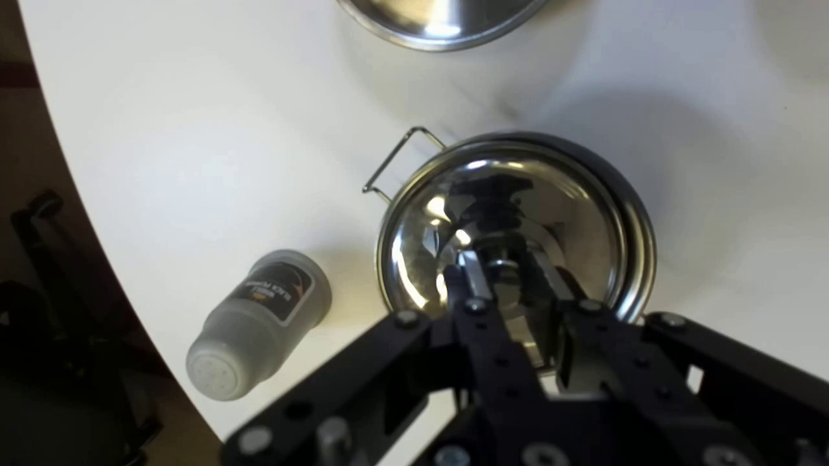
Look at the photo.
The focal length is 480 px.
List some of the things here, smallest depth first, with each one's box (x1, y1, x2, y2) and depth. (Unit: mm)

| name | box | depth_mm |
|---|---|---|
| grey pepper shaker | [187, 250, 332, 401] | 194 |
| black chair | [0, 190, 172, 466] | 786 |

